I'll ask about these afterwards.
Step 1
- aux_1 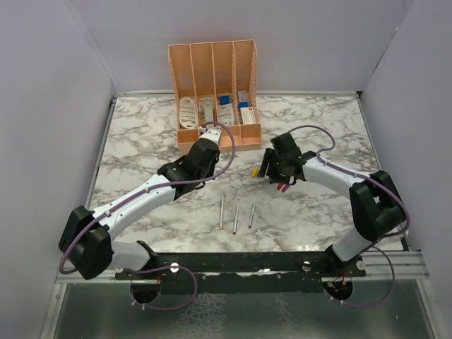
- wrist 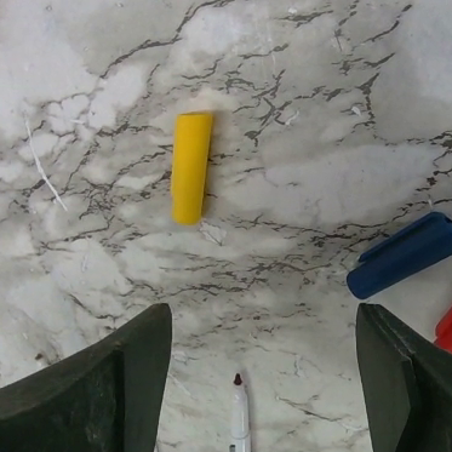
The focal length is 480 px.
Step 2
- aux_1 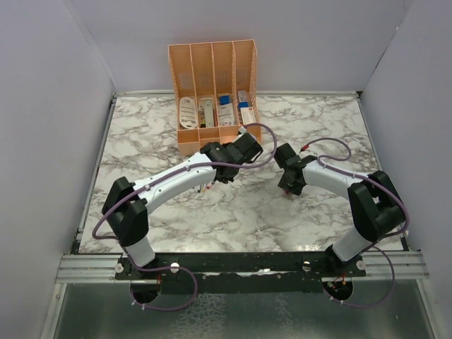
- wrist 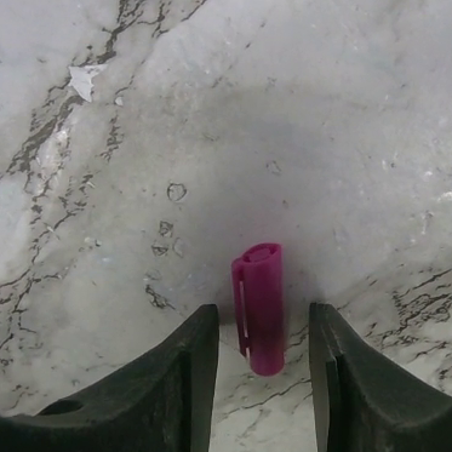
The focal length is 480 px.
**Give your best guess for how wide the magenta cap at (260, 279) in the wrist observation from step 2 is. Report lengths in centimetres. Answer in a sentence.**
I'd estimate 1.5 centimetres.

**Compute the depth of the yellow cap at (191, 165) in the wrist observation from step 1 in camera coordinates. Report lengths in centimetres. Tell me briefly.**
Estimated at 16.6 centimetres.

